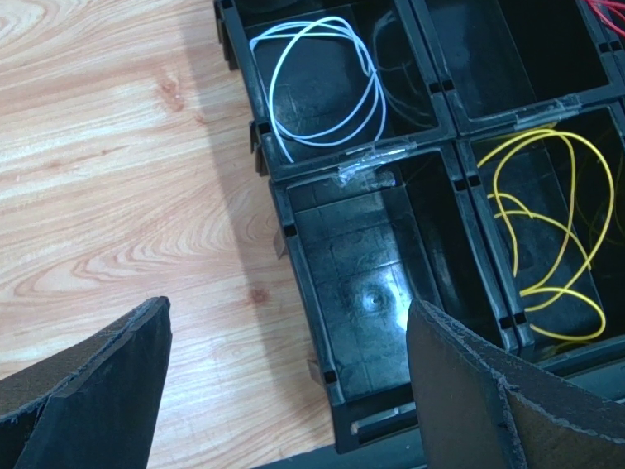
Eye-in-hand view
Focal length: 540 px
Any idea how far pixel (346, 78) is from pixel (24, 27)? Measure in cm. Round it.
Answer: Looks like 25 centimeters.
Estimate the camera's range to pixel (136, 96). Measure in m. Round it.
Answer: Close to 0.41 meters.
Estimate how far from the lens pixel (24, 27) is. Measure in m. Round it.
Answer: Around 0.41 meters.
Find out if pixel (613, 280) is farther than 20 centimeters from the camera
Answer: Yep
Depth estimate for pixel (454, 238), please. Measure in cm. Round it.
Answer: 36 centimeters, roughly.
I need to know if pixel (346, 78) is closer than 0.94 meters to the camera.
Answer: Yep
